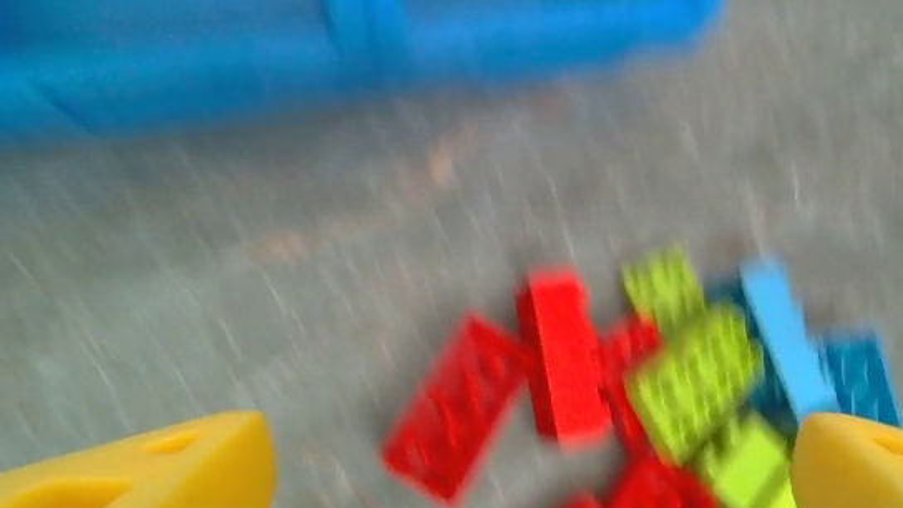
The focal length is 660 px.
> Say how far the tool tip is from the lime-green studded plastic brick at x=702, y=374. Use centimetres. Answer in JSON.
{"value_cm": 18.4}
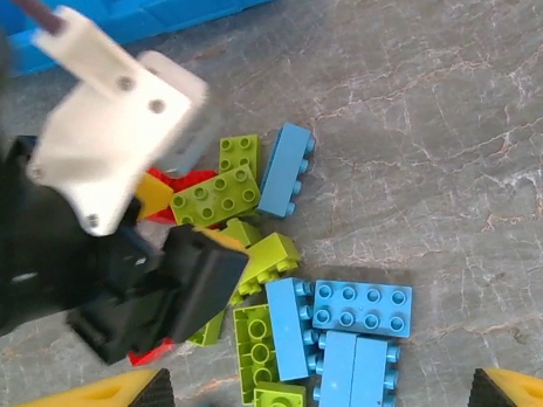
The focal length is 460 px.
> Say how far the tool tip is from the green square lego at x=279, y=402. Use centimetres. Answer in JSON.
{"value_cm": 21.1}
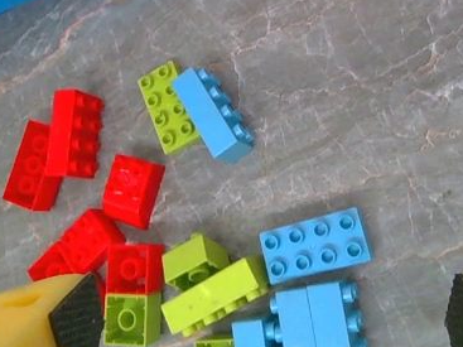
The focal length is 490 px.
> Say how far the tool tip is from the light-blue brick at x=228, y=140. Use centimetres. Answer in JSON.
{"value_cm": 22.5}
